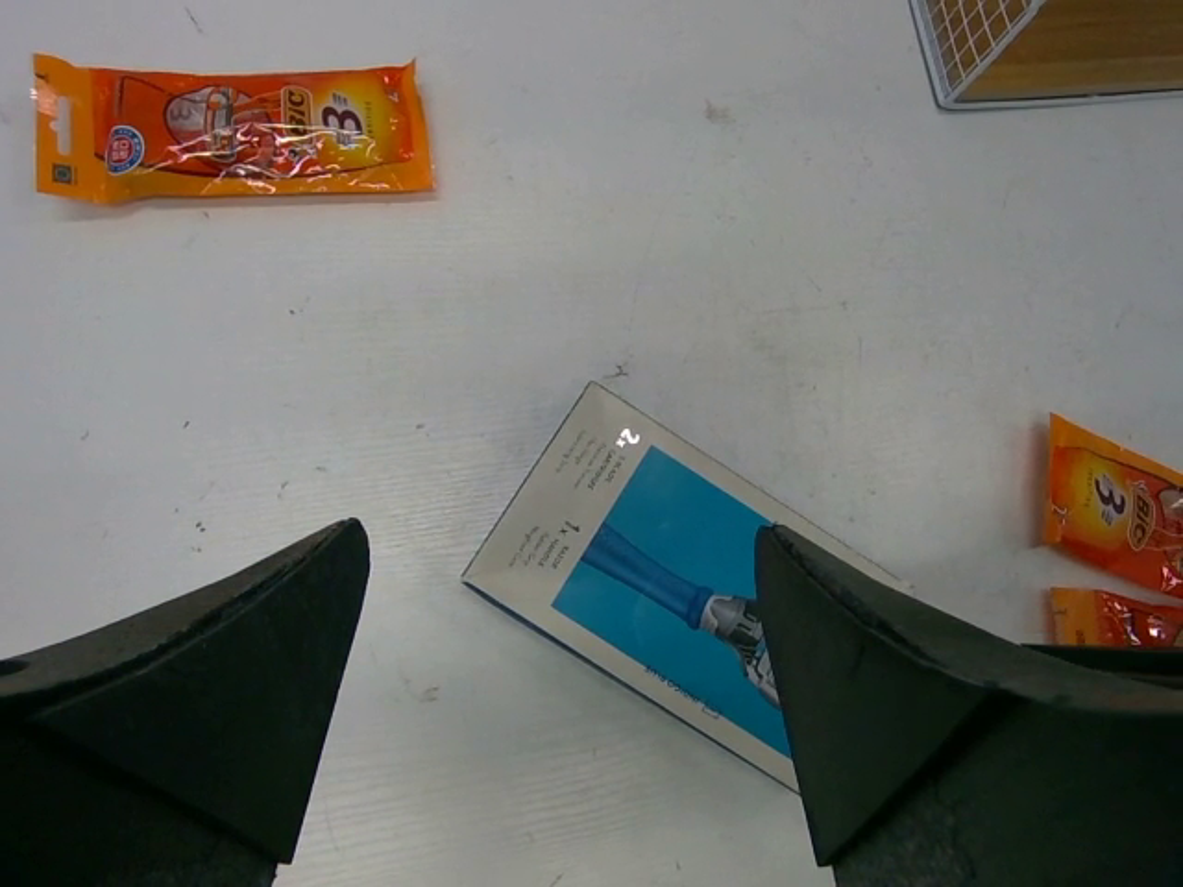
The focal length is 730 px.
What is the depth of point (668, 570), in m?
0.338
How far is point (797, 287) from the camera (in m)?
0.410
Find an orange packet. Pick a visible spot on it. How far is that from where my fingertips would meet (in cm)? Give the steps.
Where the fingertips would meet: at (563, 535), depth ≈ 14.9 cm
Orange packet: at (121, 133), depth ≈ 35.2 cm
Ahead = object depth - fingertip depth = 35.2 - 14.9 = 20.3 cm
Right of the fingertips ≈ -22.4 cm
Down from the fingertips ≈ -17.3 cm
Distance = √(ahead² + right² + down²) = √(20.3² + (-22.4)² + (-17.3)²) = 34.8 cm
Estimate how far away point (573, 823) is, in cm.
34.2
